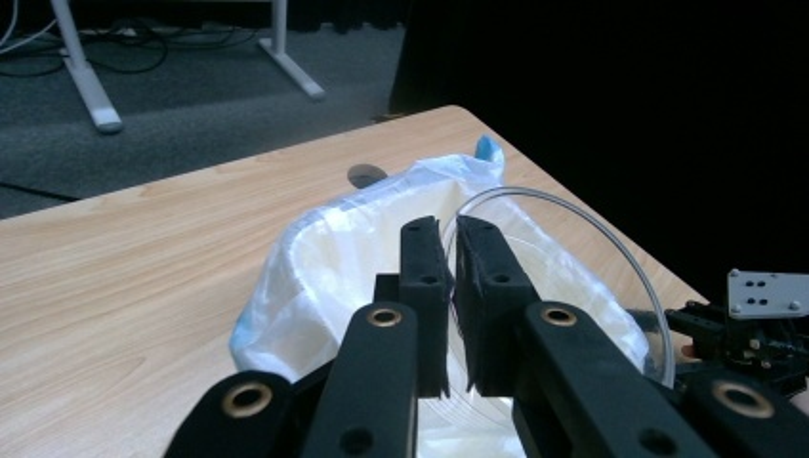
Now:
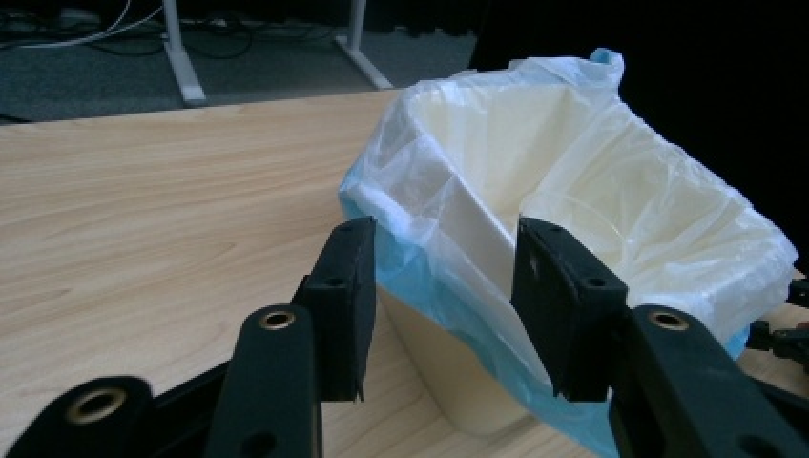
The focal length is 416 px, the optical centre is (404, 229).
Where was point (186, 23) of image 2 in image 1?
[87, 35]
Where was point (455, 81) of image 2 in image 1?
[339, 205]
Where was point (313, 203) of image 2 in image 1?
[227, 293]
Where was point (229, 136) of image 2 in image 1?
[132, 227]
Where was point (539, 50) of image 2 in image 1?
[461, 55]
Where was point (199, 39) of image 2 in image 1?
[105, 51]
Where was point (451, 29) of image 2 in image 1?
[379, 23]
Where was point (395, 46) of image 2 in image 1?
[323, 45]
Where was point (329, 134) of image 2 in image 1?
[240, 207]
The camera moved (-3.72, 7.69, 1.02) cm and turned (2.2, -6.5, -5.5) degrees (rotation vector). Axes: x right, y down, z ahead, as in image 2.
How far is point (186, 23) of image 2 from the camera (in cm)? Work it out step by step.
In image 1: (87, 35)
Lens distortion: small
Corrected for the turn = (87, 35) rotated by (-2.2, 6.5, 5.5) degrees = (177, 42)
Shift in y = 42 − 23 = 19 px
Pixels from centre = 42 − 229 = -187 px
Depth = (focal length × move down − pixels from centre × move ahead) ÷ shift = (416 × 7.69 − (-187) × 1.02) ÷ 19 = (3199.04 − (-190.74)) ÷ 19 = 3389.78 ÷ 19 = 178.4 cm
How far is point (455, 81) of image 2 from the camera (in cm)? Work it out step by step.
In image 1: (339, 205)
Lens distortion: small
Corrected for the turn = (339, 205) rotated by (-2.2, 6.5, 5.5) degrees = (389, 217)
Shift in y = 217 − 81 = 136 px
Pixels from centre = 217 − 229 = -12 px
Depth = (focal length × move down − pixels from centre × move ahead) ÷ shift = (416 × 7.69 − (-12) × 1.02) ÷ 136 = (3199.04 − (-12.24)) ÷ 136 = 3211.28 ÷ 136 = 23.6 cm
